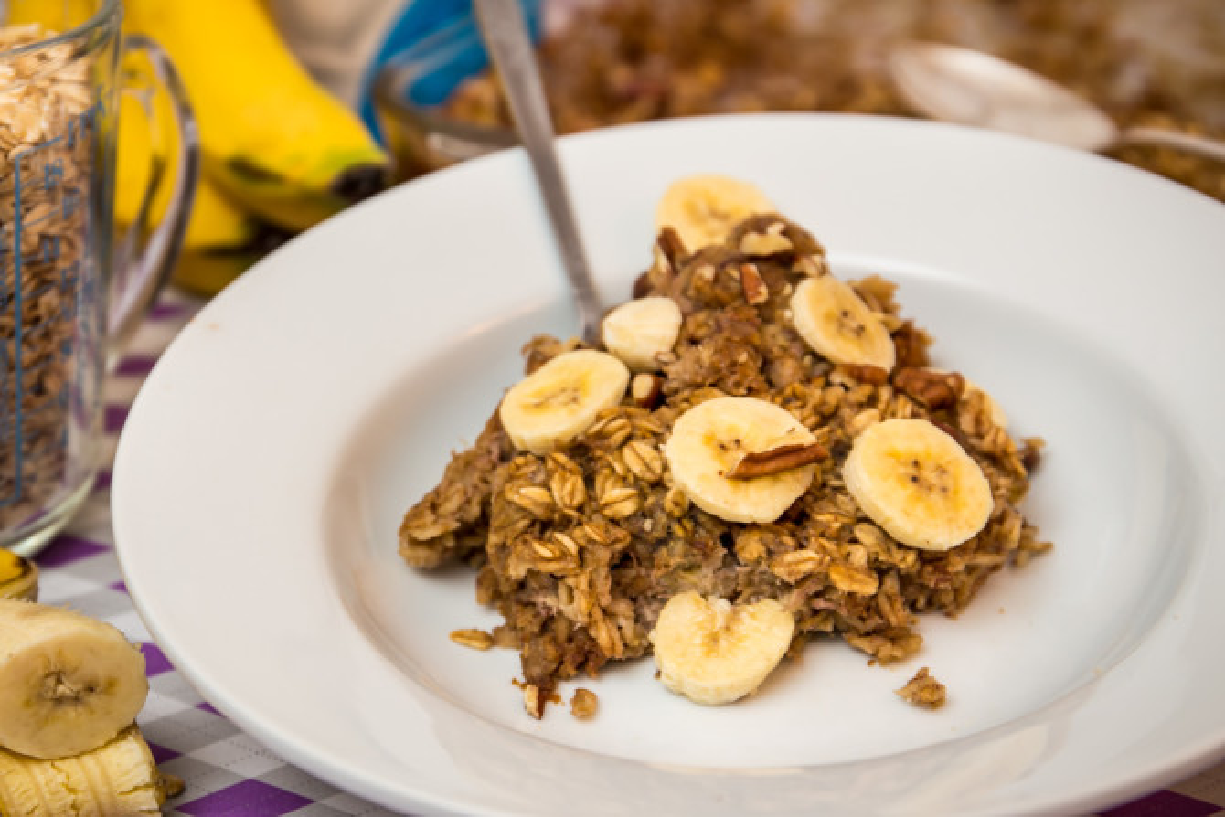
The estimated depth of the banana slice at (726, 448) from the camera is 40 cm.
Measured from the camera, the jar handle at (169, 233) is 50 cm away.
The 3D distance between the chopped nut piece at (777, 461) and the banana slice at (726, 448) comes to 1 cm.
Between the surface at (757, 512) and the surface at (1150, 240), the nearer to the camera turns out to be the surface at (757, 512).
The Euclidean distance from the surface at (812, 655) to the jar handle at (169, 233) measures 19 cm.
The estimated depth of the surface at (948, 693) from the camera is 41 cm.
